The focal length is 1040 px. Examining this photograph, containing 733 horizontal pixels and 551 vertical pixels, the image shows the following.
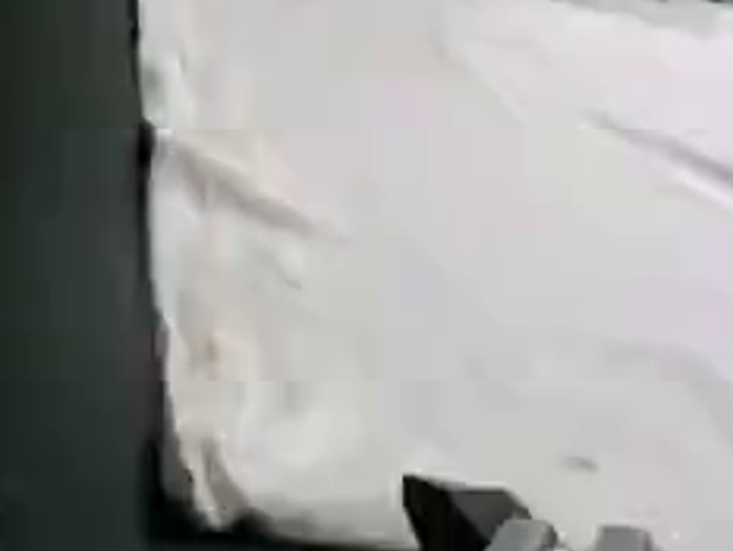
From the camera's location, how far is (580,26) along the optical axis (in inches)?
24.67

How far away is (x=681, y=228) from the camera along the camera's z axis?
0.463m

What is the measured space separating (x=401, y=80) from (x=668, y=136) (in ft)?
0.444

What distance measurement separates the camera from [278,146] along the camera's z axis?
414 mm

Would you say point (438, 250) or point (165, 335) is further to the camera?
point (438, 250)

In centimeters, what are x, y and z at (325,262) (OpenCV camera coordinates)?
(-1.5, -0.4, 35.9)

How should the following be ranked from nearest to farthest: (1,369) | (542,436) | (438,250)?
(1,369), (542,436), (438,250)

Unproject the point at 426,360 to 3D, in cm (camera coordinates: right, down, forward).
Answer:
(1.7, 2.6, 33.5)

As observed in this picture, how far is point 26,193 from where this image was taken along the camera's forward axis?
0.340 metres

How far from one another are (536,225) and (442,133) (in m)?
0.066

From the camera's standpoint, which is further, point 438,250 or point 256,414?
point 438,250

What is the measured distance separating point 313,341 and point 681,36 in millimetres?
425

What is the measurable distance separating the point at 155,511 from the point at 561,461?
0.408 ft

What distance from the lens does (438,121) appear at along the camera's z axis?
47.7 cm

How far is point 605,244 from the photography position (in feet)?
1.419

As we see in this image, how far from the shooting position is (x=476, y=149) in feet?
1.525

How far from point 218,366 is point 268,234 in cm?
7.4

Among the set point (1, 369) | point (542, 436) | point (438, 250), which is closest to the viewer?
point (1, 369)

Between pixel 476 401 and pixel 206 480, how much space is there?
0.097 meters

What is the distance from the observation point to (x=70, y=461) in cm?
25.9

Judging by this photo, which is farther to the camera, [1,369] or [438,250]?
[438,250]

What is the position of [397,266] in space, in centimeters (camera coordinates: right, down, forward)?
(0.9, -0.3, 37.3)

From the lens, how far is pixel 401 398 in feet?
1.034
